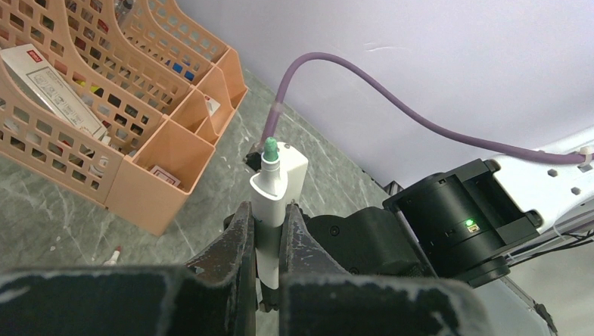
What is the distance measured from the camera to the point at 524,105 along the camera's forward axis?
63.4 cm

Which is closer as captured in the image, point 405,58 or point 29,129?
point 29,129

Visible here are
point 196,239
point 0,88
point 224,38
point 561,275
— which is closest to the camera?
point 0,88

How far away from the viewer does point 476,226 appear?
0.223 metres

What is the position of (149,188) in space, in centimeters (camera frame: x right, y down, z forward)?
(-14.5, 2.0, 31.7)

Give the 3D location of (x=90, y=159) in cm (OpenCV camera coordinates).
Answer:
(-19.9, -0.8, 30.7)

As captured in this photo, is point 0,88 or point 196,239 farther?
point 196,239

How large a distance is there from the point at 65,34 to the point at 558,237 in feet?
2.974

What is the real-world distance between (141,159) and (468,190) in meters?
0.305

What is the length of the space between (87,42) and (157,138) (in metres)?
0.173

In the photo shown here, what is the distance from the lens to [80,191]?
0.337m

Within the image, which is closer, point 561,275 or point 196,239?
point 196,239

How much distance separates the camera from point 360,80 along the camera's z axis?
716mm

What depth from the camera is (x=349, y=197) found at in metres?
0.649

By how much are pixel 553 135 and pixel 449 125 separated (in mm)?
186

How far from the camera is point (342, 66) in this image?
0.716m

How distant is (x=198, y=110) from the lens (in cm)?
44.3

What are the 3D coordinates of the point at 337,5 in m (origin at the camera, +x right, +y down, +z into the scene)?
(0.082, -0.327, 0.662)

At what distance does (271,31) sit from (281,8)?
52 mm

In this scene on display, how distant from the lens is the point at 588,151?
9.34 inches

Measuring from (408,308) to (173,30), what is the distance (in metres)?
0.607

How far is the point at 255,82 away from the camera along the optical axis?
712 mm

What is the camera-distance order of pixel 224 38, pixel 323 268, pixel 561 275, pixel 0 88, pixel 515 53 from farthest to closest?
pixel 561 275 > pixel 224 38 > pixel 515 53 > pixel 0 88 > pixel 323 268
